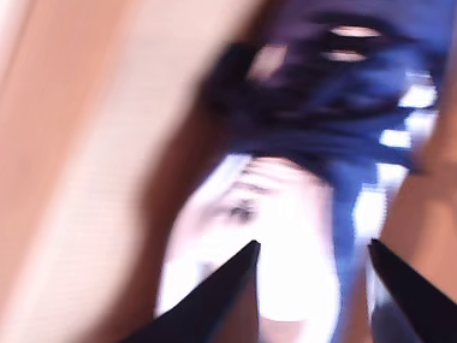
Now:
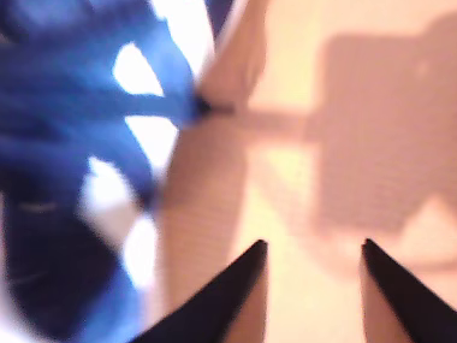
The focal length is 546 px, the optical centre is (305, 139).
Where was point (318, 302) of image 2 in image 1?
hidden
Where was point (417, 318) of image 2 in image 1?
on the gripper
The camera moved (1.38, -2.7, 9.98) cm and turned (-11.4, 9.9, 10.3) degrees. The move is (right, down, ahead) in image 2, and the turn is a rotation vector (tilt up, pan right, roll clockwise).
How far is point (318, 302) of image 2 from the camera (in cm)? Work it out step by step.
Same point in image 1: hidden, so can't triangulate
Estimated depth ≈ 18.8 cm
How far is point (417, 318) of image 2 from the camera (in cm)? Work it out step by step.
Same point in image 1: it moves with the camera, so can't triangulate
Estimated depth ≈ 9.2 cm
